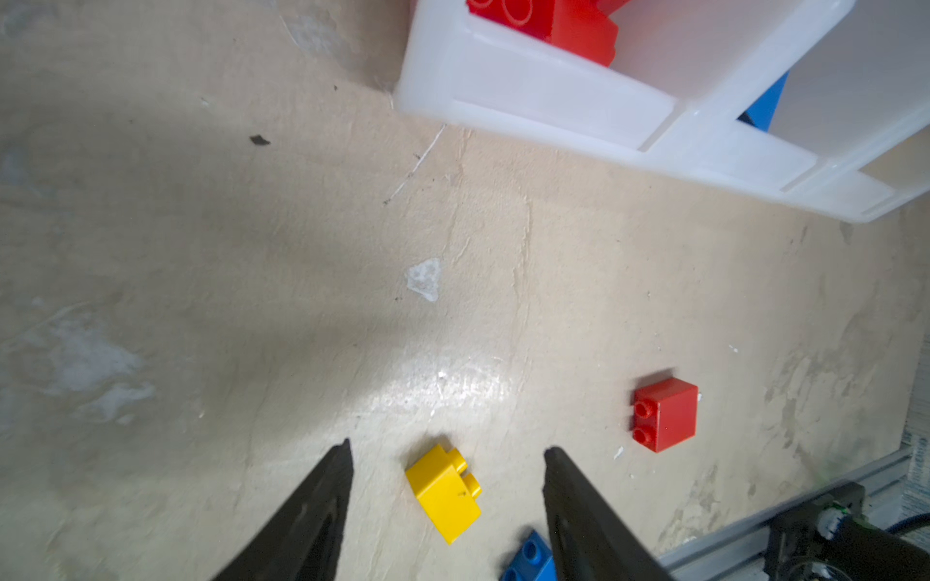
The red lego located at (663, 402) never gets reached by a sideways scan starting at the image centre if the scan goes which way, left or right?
Left
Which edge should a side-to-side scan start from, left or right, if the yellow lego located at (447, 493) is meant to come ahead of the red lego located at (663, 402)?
Left
